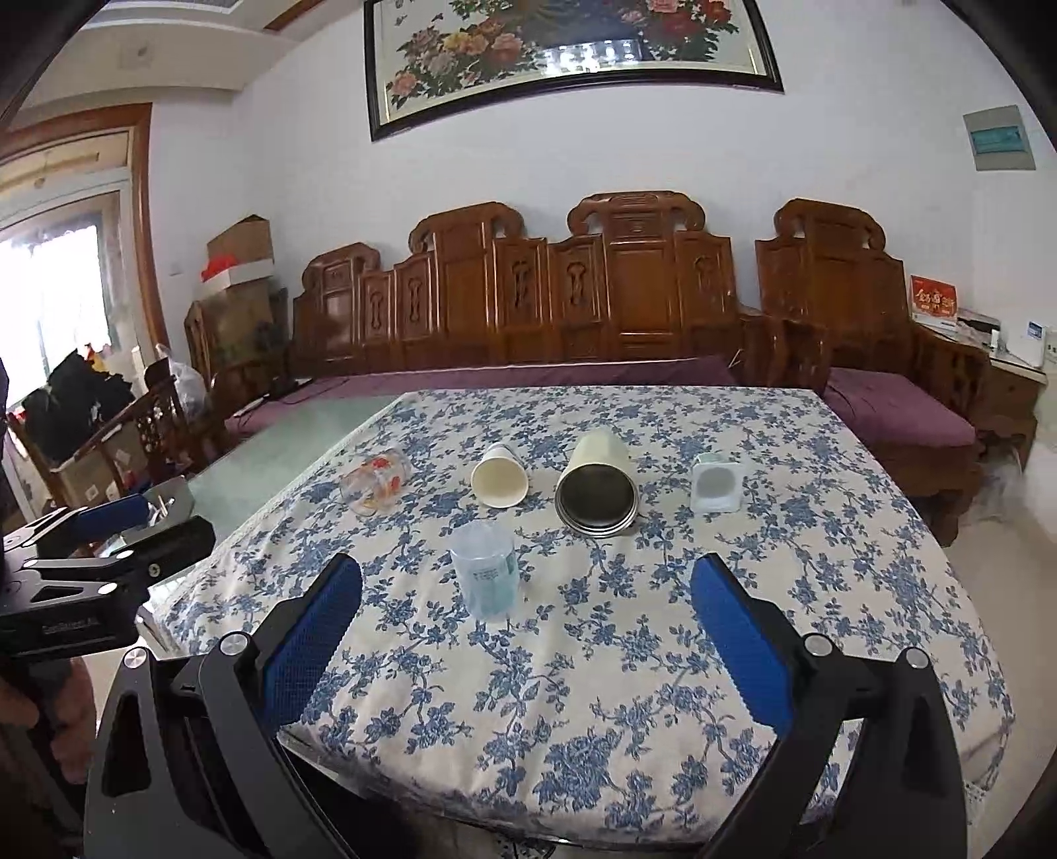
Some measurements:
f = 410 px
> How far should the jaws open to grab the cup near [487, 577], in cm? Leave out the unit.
5.5
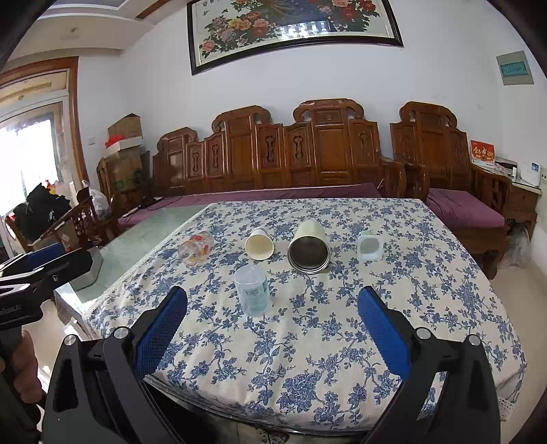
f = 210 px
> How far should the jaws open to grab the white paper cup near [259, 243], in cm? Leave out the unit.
7.3
